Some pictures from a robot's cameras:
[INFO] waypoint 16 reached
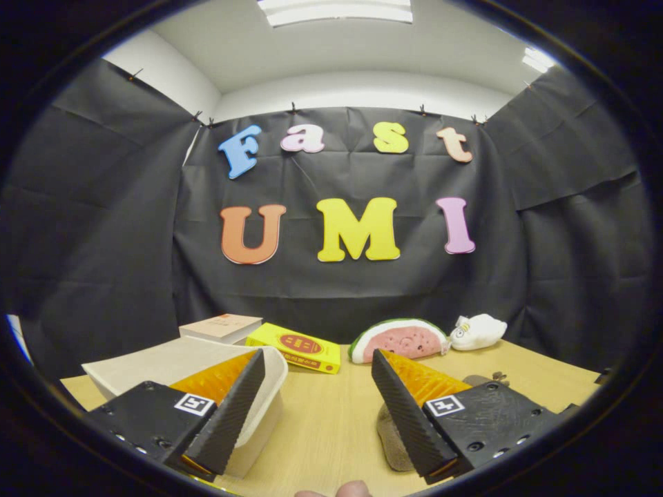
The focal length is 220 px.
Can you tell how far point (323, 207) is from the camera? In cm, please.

97.2 cm

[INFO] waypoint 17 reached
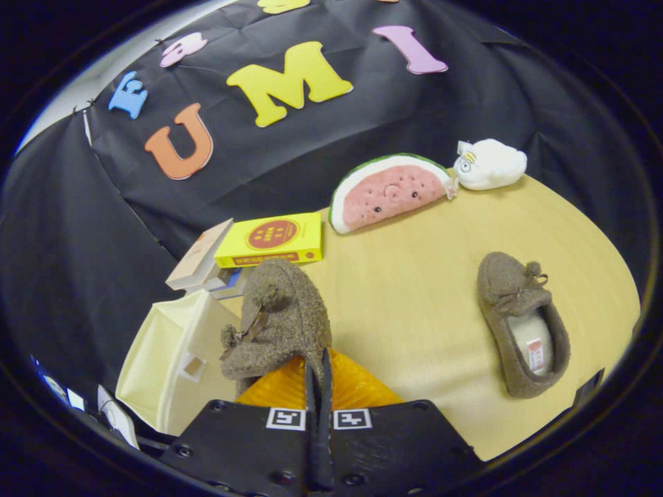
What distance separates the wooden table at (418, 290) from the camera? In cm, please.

34.2 cm

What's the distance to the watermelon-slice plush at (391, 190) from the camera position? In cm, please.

46.0 cm

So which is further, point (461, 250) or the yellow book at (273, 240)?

the yellow book at (273, 240)

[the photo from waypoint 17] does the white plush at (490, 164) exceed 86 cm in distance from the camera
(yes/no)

no

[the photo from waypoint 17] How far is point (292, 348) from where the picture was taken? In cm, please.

11.7 cm

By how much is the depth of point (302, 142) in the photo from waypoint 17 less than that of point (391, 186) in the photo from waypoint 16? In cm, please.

30.9 cm

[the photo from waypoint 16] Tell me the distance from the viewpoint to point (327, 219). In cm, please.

96.6 cm

